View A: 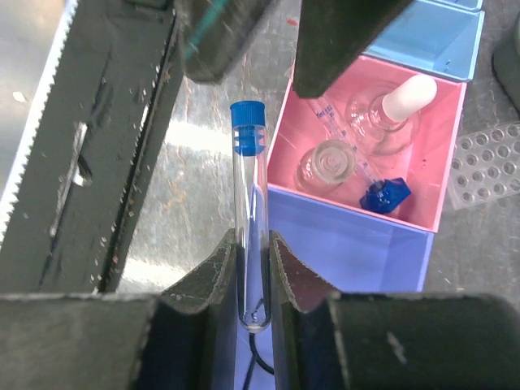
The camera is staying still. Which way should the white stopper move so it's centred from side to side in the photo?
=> left
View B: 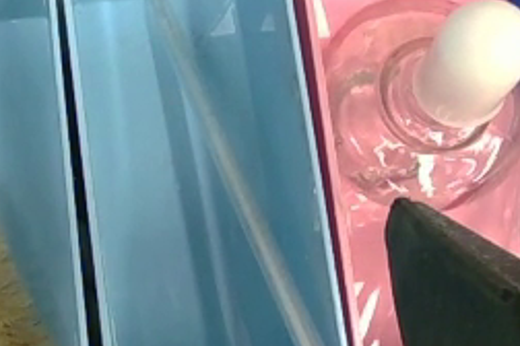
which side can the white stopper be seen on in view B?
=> right
